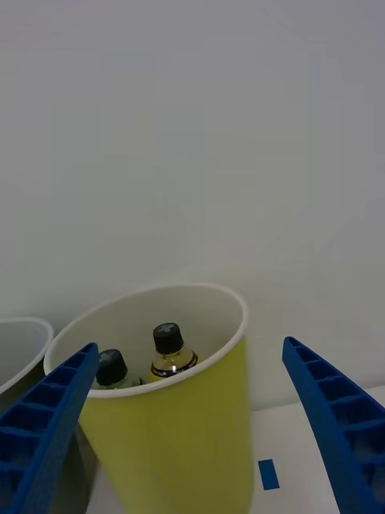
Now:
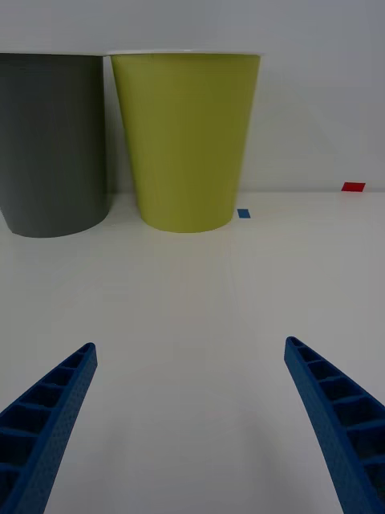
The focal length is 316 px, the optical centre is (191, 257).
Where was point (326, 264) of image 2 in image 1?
out of view
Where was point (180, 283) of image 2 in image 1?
out of view
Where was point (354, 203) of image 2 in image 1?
out of view
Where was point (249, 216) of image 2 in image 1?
[276, 481]
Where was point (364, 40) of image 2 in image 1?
[364, 229]
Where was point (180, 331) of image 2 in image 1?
out of view
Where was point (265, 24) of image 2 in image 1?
[241, 241]
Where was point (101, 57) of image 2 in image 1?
[40, 356]
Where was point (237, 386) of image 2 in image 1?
out of view
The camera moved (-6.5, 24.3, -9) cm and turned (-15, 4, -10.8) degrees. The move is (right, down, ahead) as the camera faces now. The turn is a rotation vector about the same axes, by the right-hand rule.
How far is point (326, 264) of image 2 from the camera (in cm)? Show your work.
In image 1: out of view, so can't triangulate
Estimated depth: about 40.0 cm
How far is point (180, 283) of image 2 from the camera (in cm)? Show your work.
In image 1: out of view, so can't triangulate
Estimated depth: about 36.2 cm
